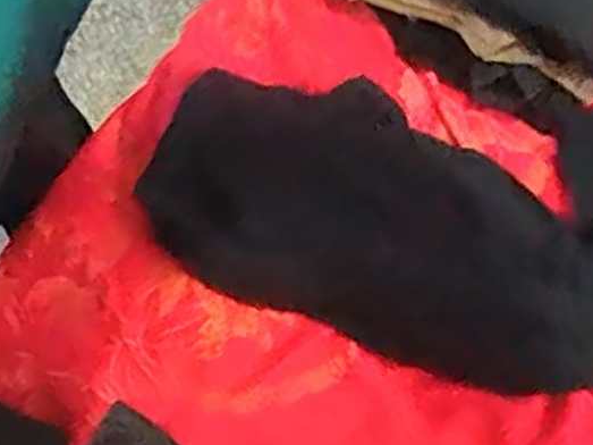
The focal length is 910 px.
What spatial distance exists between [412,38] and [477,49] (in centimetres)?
7.7

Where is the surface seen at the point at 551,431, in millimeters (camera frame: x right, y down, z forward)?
(203, 166, 719)

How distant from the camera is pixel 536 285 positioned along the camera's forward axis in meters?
0.72

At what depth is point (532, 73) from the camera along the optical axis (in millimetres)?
802

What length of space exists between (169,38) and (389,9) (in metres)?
0.90

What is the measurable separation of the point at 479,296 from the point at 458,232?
56mm

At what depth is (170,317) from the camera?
76.5 centimetres

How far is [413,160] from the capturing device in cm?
77.9

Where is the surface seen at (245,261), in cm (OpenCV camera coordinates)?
(-4.2, 3.2, 75.2)

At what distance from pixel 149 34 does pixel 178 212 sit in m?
0.97

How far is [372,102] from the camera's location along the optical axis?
81.8cm

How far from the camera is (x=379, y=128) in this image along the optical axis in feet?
2.60

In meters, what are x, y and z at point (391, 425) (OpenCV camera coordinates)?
(0.077, 0.164, 0.730)

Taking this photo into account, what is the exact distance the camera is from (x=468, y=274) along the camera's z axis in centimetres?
73.0

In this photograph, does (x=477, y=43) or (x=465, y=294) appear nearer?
(x=465, y=294)

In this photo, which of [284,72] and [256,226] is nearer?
[256,226]

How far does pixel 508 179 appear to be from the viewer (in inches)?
31.39

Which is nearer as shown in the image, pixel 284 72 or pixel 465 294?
pixel 465 294

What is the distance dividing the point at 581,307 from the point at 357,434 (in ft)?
0.67

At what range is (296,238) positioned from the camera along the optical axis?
751 millimetres

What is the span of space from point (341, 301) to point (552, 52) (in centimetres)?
28.3
